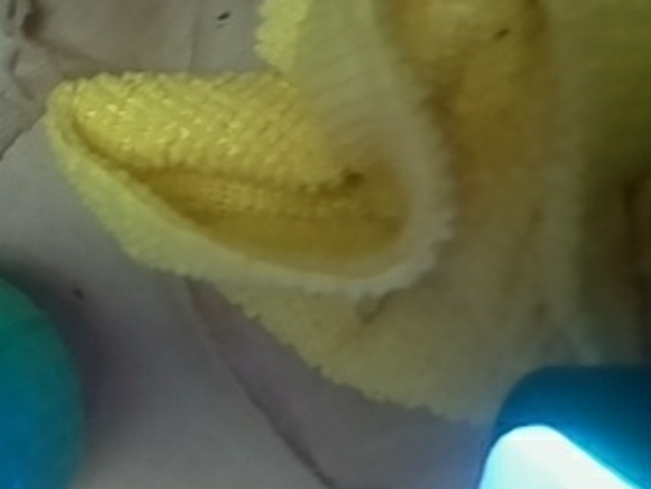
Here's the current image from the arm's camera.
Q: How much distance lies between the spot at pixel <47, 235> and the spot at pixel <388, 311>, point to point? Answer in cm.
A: 4.5 cm
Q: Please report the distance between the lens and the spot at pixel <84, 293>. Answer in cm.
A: 10.2 cm
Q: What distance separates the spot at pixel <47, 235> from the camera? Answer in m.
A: 0.099 m
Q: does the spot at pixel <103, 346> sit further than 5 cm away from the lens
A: yes
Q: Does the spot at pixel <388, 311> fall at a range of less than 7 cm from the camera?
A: no
